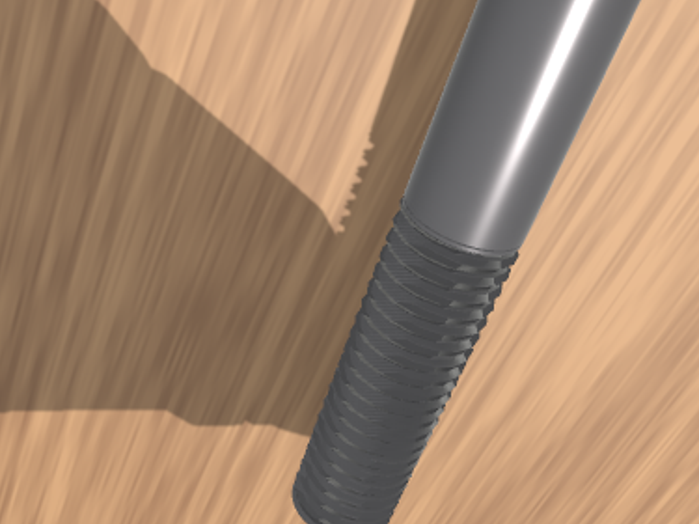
Operator: Please compare the bolt at (506, 133) and the spot at (336, 187) and say which is nearer to the camera.
Robot: the bolt at (506, 133)
Operator: How far is the spot at (409, 336) from where the picture was taken?
Robot: 11.3 cm
Operator: So how far away from us is the spot at (453, 368) in this picture?
Robot: 11.6 cm
Operator: What's the 3D distance the bolt at (506, 133) to the spot at (332, 370)?
Robot: 5.5 cm
